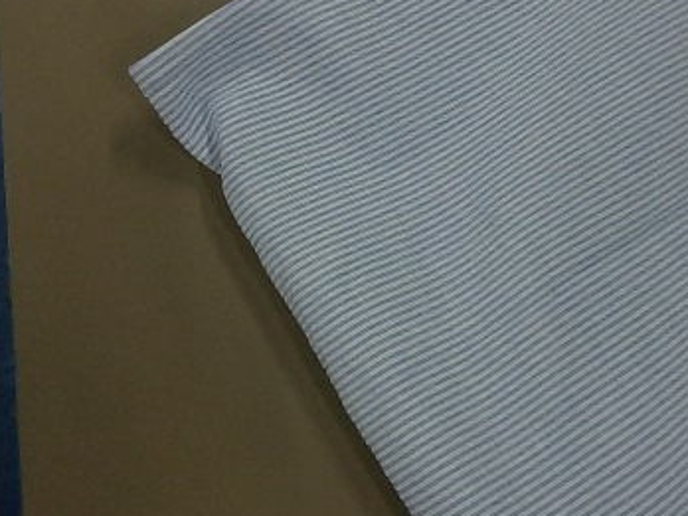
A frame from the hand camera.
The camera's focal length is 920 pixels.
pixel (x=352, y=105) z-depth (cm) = 30.6
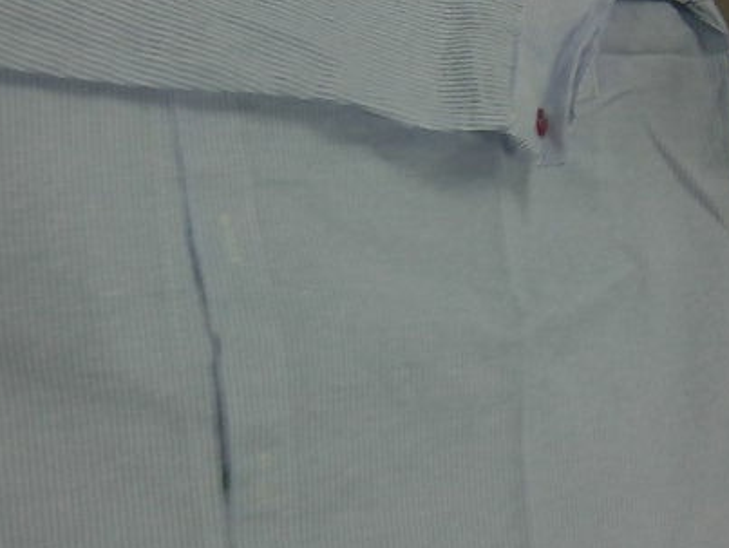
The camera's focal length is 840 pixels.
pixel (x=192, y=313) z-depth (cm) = 31.3
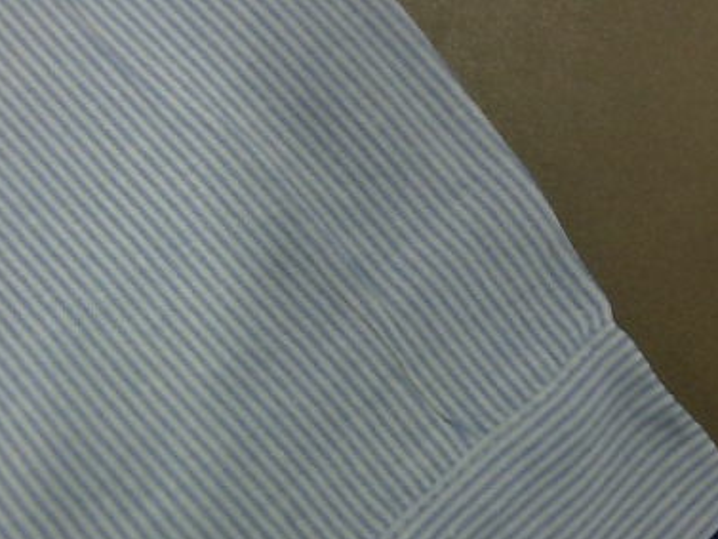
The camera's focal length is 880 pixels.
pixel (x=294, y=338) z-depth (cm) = 16.9
